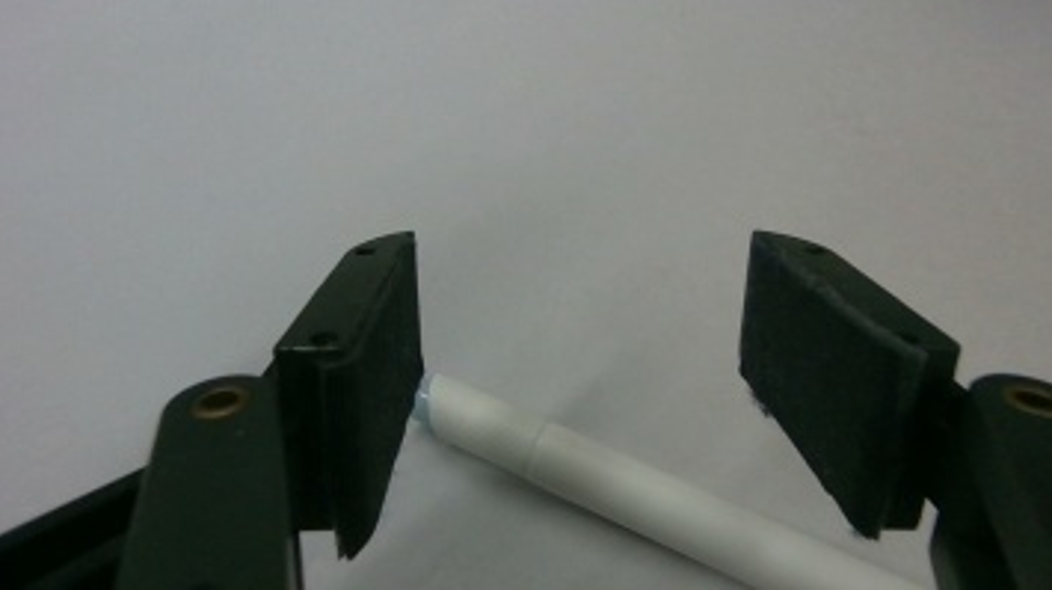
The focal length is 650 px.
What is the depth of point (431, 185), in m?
0.190
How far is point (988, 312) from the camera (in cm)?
16.0
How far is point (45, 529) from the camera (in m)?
0.059
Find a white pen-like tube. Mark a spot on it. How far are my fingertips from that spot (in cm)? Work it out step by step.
Where the fingertips would meet: pixel (585, 277), depth ≈ 11.4 cm
White pen-like tube: pixel (721, 535), depth ≈ 12.1 cm
Forward = object depth − fingertip depth = 12.1 − 11.4 = 0.7 cm
Right of the fingertips ≈ 2.6 cm
Down from the fingertips ≈ 4.9 cm
Straight-line distance = √(forward² + right² + down²) = √(0.7² + 2.6² + 4.9²) = 5.6 cm
